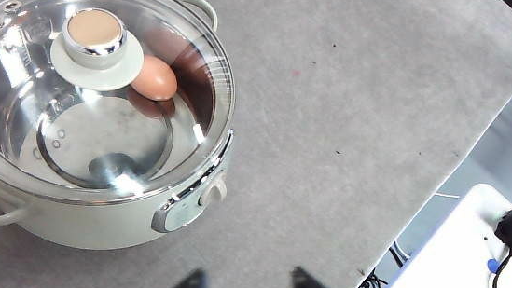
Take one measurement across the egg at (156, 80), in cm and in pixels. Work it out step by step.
True span ≈ 4.4 cm
Endpoints: (148, 99), (165, 63)
Span in the image = √((165 − 148)² + (99 − 63)²) = 40 px
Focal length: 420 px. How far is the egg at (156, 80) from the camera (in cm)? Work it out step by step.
Distance from the camera = focal length × true span ÷ span in the image = 420 × 4.4 ÷ 40 = 46.2 cm
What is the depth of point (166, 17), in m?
0.42
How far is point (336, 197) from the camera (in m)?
0.53
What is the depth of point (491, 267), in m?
0.57
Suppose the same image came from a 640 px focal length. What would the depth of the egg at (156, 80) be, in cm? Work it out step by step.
Distance from the camera = focal length × true span ÷ span in the image = 640 × 4.4 ÷ 40 = 70.4 cm
